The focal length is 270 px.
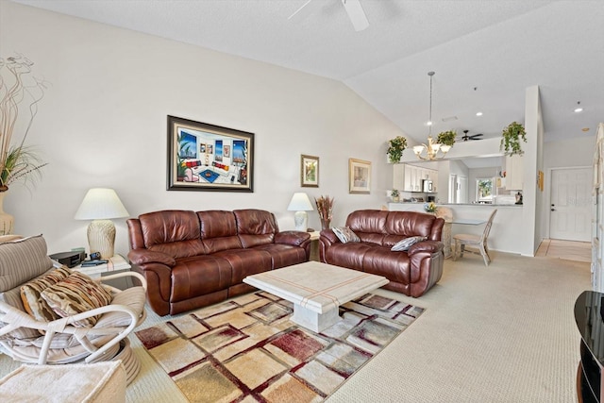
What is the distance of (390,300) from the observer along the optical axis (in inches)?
119

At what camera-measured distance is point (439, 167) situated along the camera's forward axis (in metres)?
8.55

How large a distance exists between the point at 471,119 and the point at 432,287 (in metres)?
4.96

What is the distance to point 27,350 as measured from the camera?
59.3 inches

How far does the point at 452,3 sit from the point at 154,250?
442 centimetres

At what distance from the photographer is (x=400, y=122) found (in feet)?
24.0

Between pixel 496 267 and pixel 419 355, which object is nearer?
pixel 419 355

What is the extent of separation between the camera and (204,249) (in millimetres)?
3322

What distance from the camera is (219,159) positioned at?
403cm

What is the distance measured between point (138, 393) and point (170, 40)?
381 centimetres

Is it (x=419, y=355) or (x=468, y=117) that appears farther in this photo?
(x=468, y=117)

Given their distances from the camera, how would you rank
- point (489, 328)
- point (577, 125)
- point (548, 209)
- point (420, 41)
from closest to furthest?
point (489, 328), point (420, 41), point (577, 125), point (548, 209)

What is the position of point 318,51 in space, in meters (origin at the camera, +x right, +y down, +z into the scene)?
(0.26, -2.33, 4.23)

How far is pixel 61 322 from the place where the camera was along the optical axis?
1418mm

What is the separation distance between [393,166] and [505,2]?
435 centimetres

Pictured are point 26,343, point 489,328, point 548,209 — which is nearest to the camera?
point 26,343

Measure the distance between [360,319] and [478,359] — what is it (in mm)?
924

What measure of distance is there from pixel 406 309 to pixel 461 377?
104cm

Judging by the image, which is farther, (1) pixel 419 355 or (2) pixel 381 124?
(2) pixel 381 124

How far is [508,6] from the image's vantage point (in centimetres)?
338

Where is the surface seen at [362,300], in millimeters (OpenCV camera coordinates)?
(666, 1084, 2988)

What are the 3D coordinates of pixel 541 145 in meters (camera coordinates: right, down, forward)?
(5.23, -1.22, 5.96)

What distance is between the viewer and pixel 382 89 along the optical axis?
5.89 metres
